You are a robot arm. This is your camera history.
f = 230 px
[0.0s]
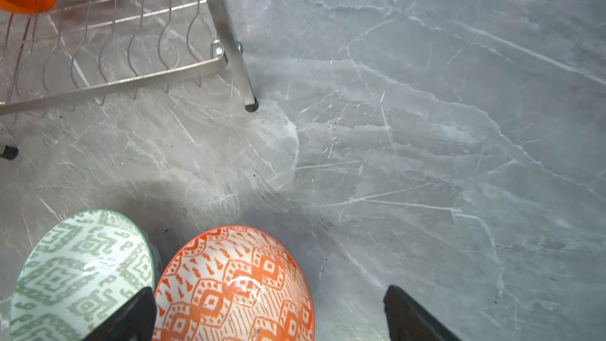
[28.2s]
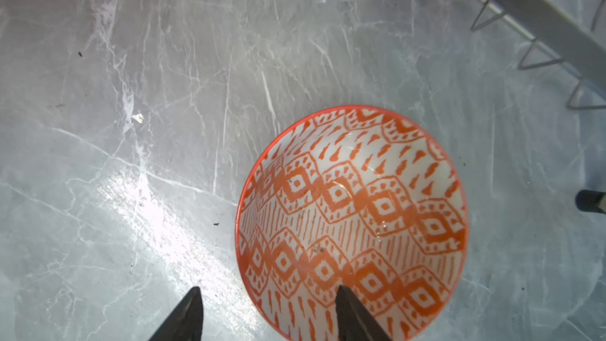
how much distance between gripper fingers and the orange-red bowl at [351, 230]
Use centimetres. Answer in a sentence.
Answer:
It measures 8.5 cm.
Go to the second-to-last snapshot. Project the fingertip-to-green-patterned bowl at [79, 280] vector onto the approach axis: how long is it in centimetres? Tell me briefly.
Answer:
8.9 cm forward.
